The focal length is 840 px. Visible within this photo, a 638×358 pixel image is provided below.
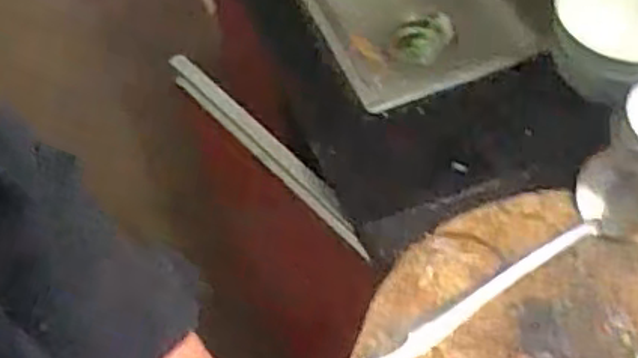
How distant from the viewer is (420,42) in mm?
1196

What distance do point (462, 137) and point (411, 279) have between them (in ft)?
0.812

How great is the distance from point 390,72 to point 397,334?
1.206 ft

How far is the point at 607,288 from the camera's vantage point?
0.626 m

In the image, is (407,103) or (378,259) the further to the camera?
(407,103)

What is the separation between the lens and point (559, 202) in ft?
2.211

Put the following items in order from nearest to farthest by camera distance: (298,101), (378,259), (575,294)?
(575,294) → (378,259) → (298,101)

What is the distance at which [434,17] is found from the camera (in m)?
1.181

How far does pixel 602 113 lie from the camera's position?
783mm

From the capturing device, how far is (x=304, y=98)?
0.924m

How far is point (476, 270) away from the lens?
2.123 feet

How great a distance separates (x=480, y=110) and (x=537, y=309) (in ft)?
0.925

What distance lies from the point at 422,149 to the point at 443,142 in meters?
0.022

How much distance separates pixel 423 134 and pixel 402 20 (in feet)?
1.282

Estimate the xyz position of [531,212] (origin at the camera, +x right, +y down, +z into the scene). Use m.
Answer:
(0.171, 0.027, 0.671)

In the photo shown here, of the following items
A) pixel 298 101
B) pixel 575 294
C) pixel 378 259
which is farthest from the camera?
pixel 298 101

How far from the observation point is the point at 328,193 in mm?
877

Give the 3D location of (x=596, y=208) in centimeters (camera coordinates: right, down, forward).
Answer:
(21.9, 2.3, 65.7)

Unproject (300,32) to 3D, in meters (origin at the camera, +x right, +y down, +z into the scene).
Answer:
(-0.021, -0.163, 0.937)

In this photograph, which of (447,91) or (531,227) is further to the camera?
(447,91)

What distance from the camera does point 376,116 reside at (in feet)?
2.807

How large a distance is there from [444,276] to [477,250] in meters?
0.035

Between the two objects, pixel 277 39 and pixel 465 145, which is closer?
pixel 465 145
